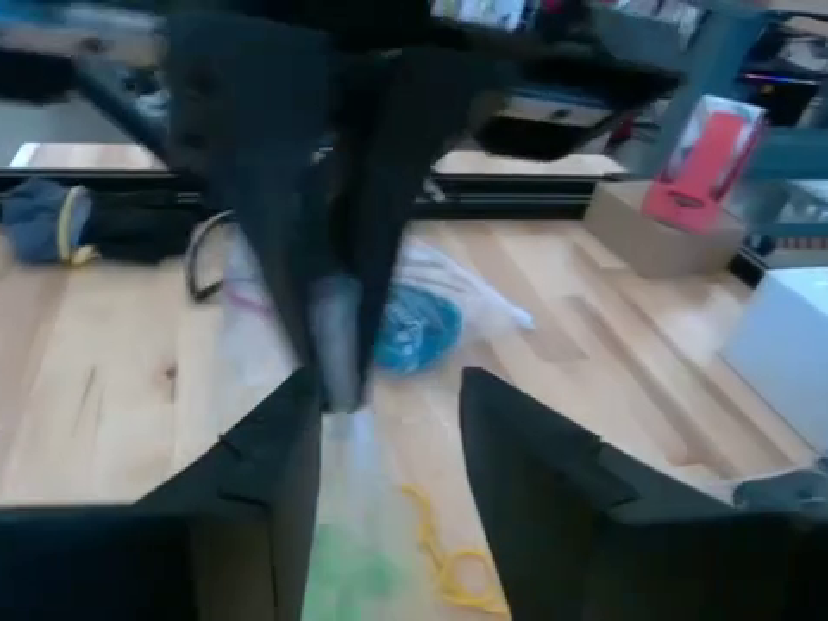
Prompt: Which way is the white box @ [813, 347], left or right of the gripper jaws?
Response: Right.

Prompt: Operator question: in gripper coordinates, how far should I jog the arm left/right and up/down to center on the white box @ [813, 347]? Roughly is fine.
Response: 30 centimetres to the right, 10 centimetres down.

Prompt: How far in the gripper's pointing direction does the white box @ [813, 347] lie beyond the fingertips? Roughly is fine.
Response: 25 centimetres.

